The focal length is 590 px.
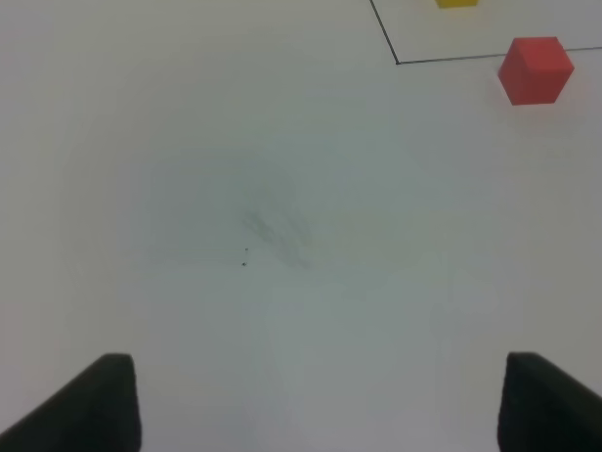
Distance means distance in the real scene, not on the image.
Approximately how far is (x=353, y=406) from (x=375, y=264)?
9.9cm

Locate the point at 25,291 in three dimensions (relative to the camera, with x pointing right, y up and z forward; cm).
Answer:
(-17.0, -4.0, 37.3)

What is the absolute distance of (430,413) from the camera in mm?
348

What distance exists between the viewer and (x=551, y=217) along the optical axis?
0.437 metres

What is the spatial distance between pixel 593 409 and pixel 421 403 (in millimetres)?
262

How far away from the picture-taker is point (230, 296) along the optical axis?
0.381 m

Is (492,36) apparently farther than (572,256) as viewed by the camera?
Yes

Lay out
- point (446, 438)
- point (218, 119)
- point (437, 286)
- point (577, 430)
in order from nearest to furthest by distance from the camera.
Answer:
point (577, 430) → point (446, 438) → point (437, 286) → point (218, 119)

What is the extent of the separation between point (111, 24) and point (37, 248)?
0.755ft

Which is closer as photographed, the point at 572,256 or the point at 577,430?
the point at 577,430

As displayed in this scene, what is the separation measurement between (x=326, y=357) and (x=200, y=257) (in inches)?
4.21

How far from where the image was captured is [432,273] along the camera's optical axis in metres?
0.402

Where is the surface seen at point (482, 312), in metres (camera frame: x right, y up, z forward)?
(0.119, -0.057, 0.388)

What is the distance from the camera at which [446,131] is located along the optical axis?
48.0 cm

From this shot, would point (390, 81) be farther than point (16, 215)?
Yes

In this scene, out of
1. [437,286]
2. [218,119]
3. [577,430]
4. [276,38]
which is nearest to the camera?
[577,430]

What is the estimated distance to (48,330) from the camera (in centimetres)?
35.9

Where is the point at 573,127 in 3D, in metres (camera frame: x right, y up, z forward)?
(0.226, 0.082, 0.494)

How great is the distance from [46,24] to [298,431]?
402 mm

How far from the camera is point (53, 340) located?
14.00 inches

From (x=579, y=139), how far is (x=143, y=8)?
392 mm

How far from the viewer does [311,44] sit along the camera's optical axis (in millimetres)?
529

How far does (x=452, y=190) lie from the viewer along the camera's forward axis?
0.446 meters
